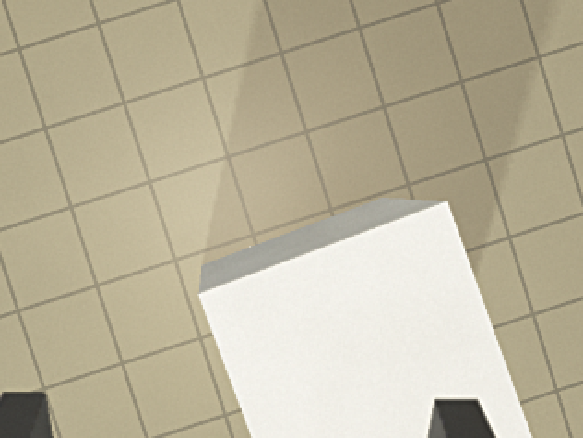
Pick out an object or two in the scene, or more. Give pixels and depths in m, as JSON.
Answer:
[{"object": "cube", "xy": [356, 355], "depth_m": 0.141}]

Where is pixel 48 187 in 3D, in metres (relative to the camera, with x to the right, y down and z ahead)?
(-0.065, -0.008, 0.183)

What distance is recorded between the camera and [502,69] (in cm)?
19.6

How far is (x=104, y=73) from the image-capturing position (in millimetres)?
183

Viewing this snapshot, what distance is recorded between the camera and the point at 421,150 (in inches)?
7.64

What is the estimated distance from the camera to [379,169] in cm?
19.3

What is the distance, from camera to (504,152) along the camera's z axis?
0.20 metres

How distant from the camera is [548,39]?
0.645ft

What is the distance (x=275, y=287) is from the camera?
138mm

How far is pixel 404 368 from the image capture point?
0.465ft
